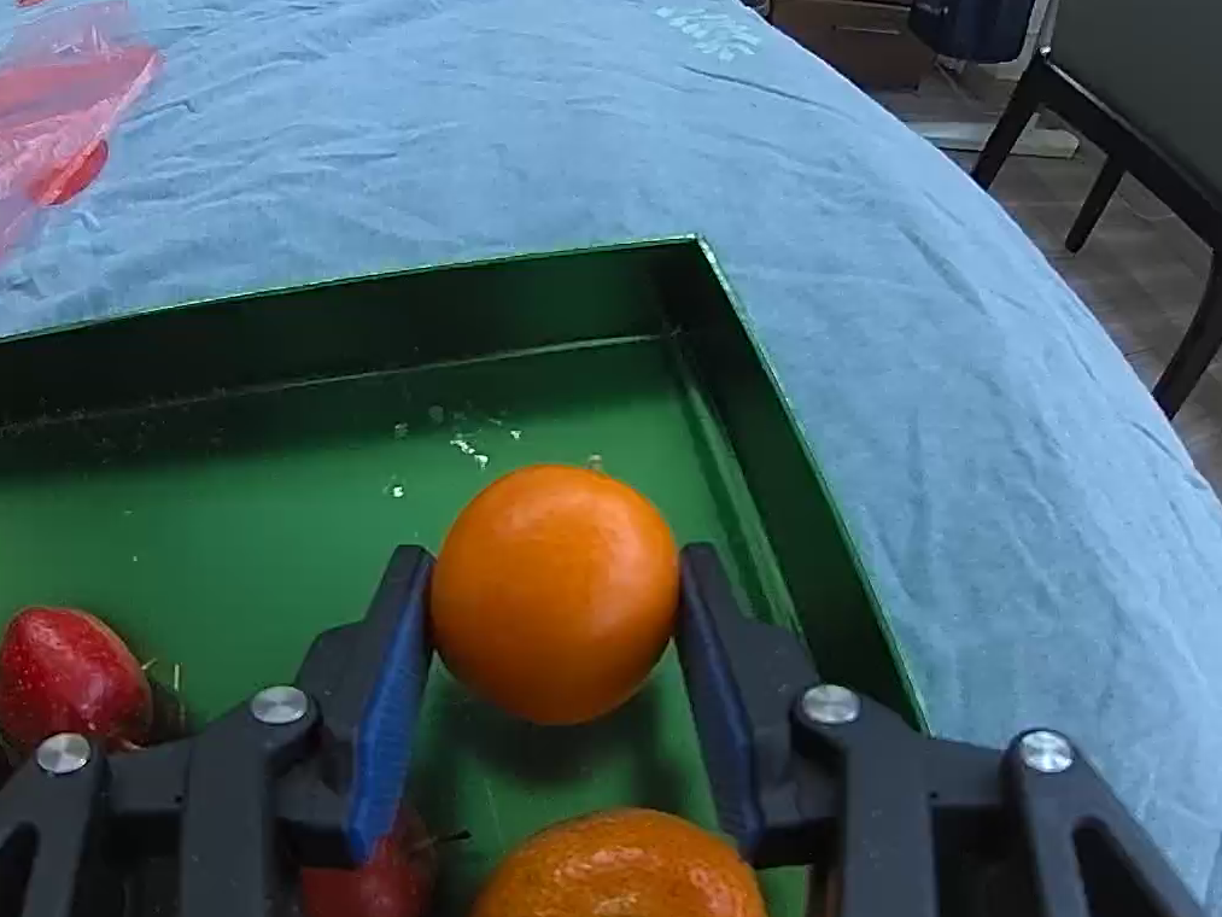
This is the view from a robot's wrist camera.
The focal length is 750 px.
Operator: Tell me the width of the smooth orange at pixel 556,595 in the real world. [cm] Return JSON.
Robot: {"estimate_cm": 3.7}
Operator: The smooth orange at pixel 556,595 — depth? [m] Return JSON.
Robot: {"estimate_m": 0.097}
